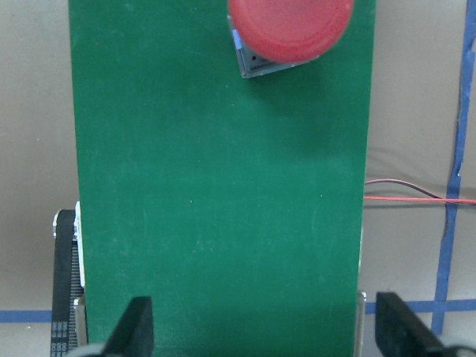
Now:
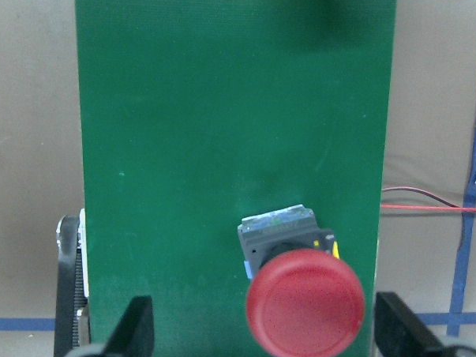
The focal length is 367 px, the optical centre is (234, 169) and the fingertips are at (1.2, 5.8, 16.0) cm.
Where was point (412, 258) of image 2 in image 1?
[397, 248]
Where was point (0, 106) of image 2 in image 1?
out of view
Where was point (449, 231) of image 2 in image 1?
[433, 222]
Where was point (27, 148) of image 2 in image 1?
[23, 144]
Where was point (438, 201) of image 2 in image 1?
[422, 192]
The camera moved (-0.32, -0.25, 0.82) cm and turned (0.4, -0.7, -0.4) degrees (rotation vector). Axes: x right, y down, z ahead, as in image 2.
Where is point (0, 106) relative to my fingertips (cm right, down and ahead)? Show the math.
Same point in image 1: out of view, so can't triangulate
Depth by eye ≈ 24.1 cm
Right of the camera = (x − centre x) × depth ÷ focal length = (0 − 234) × 24.1 ÷ 367 = -15.4 cm
Down from the camera = (y − centre y) × depth ÷ focal length = (106 − 169) × 24.1 ÷ 367 = -4.1 cm
From the fingertips = (right, down, depth) − fingertips = (-15.4, -4.1, 24.1) − (1.2, 5.8, 16.0) = (-16.6, -9.9, 8.1) cm
Is that point where the fingertips would close? no
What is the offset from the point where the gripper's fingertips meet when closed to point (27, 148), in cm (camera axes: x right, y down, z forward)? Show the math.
Same point in image 1: (23, 144)
Lens distortion: small
Corrected for the turn = (23, 144) rotated by (-0.4, 0.7, 0.4) degrees = (29, 145)
Parallax in y = 145 − 148 = -3 px, too small to triangulate
Depth by eye ≈ 24.6 cm
Right of the camera = (x − centre x) × depth ÷ focal length = (27 − 234) × 24.6 ÷ 367 = -13.9 cm
Down from the camera = (y − centre y) × depth ÷ focal length = (148 − 169) × 24.6 ÷ 367 = -1.4 cm
From the fingertips = (right, down, depth) − fingertips = (-13.9, -1.4, 24.6) − (1.2, 5.8, 16.0) = (-15.1, -7.2, 8.6) cm
Is that point where the fingertips would close? no
